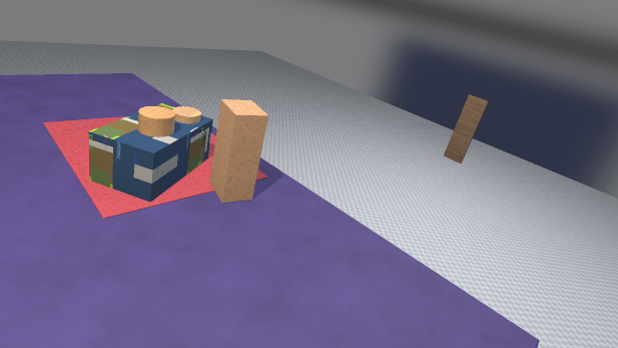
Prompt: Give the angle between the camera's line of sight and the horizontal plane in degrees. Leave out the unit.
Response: 27

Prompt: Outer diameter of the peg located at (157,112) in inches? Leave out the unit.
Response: 1.9

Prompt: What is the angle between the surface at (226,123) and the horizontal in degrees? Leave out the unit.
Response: 90

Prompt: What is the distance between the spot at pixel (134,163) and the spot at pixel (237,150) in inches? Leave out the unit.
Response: 5.2

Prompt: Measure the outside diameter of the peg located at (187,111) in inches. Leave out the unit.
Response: 1.7

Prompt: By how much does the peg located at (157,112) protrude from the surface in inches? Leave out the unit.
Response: 1.1

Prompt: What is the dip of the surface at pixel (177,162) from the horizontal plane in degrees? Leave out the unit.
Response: 90

